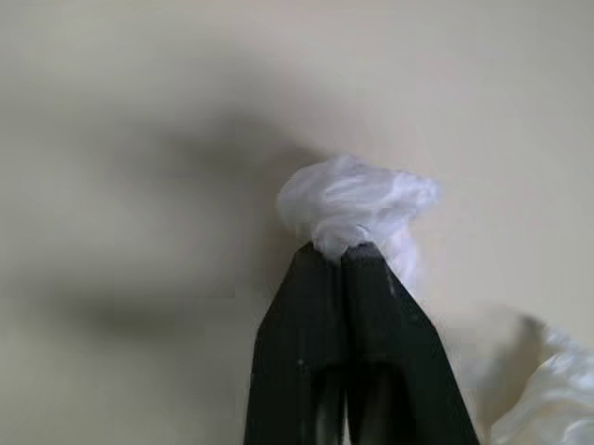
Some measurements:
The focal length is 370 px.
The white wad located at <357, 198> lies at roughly 87 millimetres from the camera.
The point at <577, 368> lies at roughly 119 millimetres from the camera.
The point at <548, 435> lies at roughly 109 millimetres from the camera.
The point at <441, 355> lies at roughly 61 millimetres from the camera.
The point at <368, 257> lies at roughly 74 millimetres from the camera.
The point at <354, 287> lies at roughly 68 millimetres from the camera.
